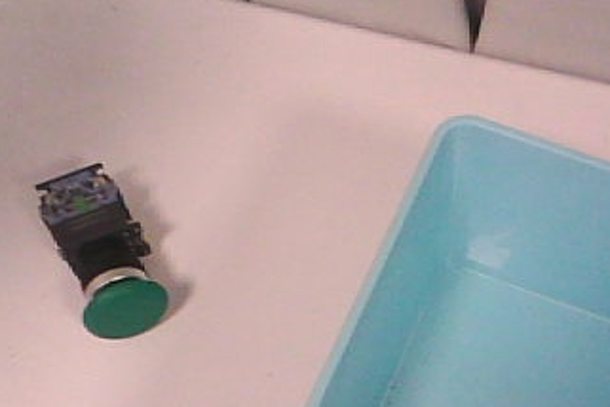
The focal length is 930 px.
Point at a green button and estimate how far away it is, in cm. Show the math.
Location: (124, 309)
Endpoints: (86, 308), (166, 308)
Span in pixels = 166 - 86 = 80 px
Real span ≈ 3.6 cm
Distance from the camera = focal length × real span / span in pixels = 930 × 3.6 / 80 = 41.9 cm
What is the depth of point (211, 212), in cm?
46.7
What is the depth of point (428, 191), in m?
0.361
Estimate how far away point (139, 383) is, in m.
0.428
